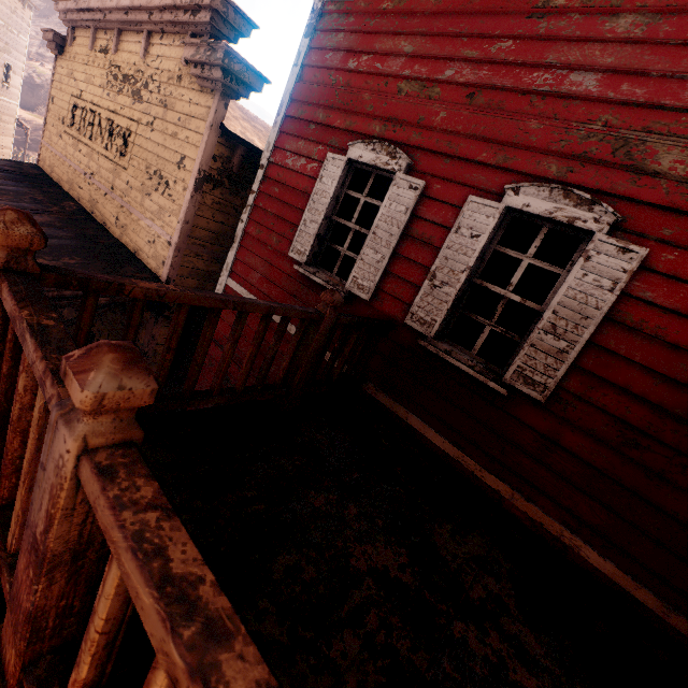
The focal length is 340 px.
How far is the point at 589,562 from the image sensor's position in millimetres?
2730

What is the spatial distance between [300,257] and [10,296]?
363cm

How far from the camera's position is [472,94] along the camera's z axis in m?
3.36

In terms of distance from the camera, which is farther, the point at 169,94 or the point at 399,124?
the point at 169,94

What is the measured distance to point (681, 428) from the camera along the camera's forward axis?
96.3 inches

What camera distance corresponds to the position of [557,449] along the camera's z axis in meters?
2.88

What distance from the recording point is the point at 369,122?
404cm

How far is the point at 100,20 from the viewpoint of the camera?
8.30m

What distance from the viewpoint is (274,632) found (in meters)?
1.41

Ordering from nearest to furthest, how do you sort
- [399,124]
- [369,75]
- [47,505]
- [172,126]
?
[47,505]
[399,124]
[369,75]
[172,126]

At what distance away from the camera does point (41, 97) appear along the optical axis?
124ft

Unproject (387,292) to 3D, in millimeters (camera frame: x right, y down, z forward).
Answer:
(486, -570, 3842)

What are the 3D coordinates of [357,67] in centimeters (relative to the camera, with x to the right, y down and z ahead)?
(16, -334, 415)

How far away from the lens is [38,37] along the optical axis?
144ft

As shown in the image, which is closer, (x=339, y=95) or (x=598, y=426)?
(x=598, y=426)

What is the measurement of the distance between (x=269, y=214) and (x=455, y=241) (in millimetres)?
2876

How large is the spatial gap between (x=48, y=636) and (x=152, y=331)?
6650 millimetres

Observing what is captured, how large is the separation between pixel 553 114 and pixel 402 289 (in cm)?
197

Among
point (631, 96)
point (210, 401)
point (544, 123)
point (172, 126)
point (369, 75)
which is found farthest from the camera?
point (172, 126)

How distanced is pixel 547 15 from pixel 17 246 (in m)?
4.25

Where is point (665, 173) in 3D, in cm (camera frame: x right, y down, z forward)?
(236, -125, 252)

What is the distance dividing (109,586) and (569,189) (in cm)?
358

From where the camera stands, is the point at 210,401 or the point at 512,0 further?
the point at 512,0
